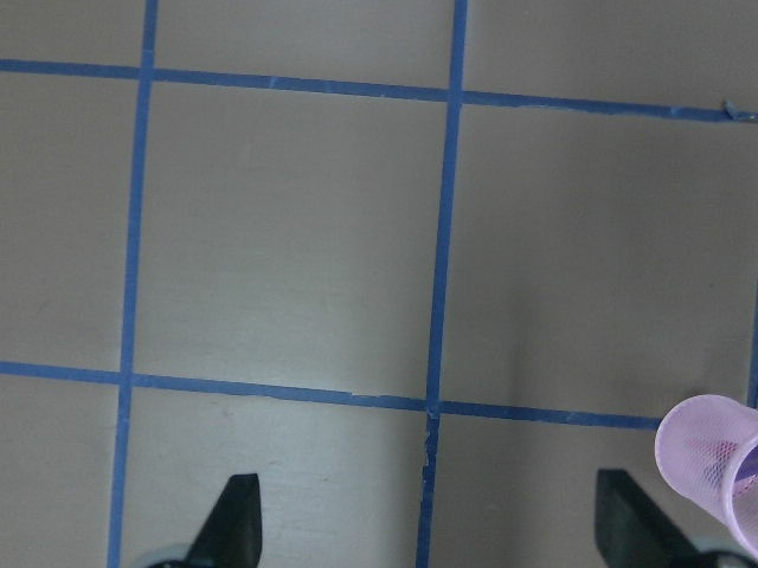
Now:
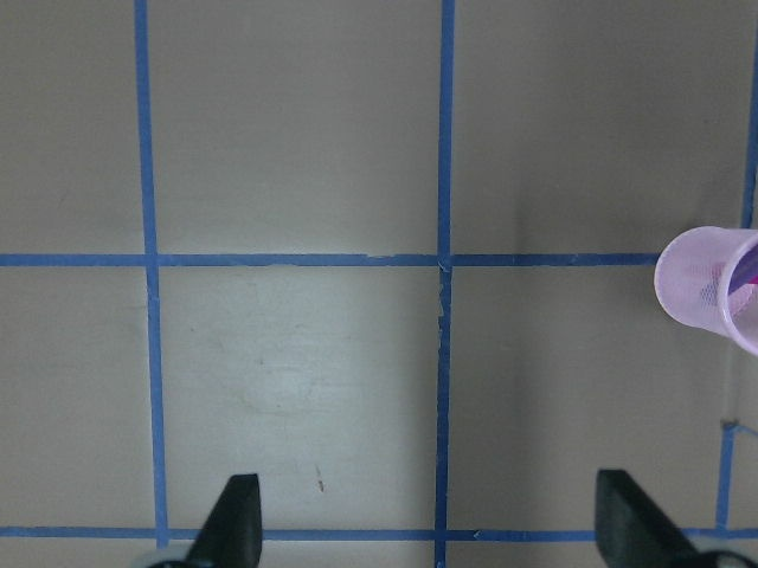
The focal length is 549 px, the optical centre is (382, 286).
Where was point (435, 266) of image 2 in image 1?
[422, 412]
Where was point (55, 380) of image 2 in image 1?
[9, 497]
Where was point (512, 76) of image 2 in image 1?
[515, 224]
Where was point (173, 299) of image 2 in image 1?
[144, 423]
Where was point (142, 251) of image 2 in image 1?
[117, 369]
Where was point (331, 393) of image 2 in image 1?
[300, 538]
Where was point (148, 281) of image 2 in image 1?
[120, 400]
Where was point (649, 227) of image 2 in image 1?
[651, 390]
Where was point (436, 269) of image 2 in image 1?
[423, 414]
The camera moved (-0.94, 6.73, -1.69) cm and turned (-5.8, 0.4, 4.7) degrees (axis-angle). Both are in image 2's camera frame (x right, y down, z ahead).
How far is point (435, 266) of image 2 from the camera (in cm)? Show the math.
Match in image 1: (422, 412)
Lens distortion: small
Without the rotation = (422, 412) rotated by (5.8, -0.4, -4.7) degrees = (425, 351)
Shift in y = 351 - 266 = 85 px
Pixels from centre = 351 - 286 = 65 px
Depth = (focal length · move down - pixels from centre · move ahead) / shift = (549 · 6.73 - 65 · (-1.69)) / 85 = (3694.77 - (-109.85)) / 85 = 3804.62 / 85 = 44.8 cm
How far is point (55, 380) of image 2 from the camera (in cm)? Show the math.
Match in image 1: (9, 497)
Lens distortion: small
Without the rotation = (9, 497) rotated by (5.8, -0.4, -4.7) degrees = (32, 465)
Shift in y = 465 - 380 = 85 px
Pixels from centre = 465 - 286 = 179 px
Depth = (focal length · move down - pixels from centre · move ahead) / shift = (549 · 6.73 - 179 · (-1.69)) / 85 = (3694.77 - (-302.51)) / 85 = 3997.28 / 85 = 47.0 cm
